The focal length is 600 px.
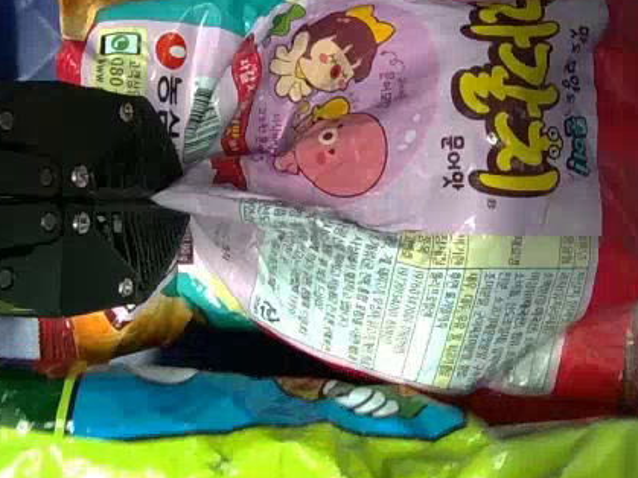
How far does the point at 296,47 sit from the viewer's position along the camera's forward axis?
177 mm

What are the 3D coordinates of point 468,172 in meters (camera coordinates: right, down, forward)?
(0.038, -0.017, 0.148)

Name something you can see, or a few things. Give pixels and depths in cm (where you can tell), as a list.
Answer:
- green bag (227, 458)
- snack bag (395, 124): 15.3 cm

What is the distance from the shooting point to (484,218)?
0.147 m

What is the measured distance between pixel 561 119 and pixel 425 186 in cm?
4.4

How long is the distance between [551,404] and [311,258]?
0.265ft

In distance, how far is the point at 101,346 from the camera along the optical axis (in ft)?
0.653

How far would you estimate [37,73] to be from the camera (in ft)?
0.837

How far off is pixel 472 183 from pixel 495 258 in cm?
2.0

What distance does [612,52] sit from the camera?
6.39 inches

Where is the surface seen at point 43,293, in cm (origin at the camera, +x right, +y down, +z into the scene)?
(-5.6, 1.1, 12.9)

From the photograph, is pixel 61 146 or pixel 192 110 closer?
pixel 61 146

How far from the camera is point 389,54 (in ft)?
0.531

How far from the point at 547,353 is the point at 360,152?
0.078m

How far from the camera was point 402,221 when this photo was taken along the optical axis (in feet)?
0.489

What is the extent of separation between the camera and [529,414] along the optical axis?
0.167 m
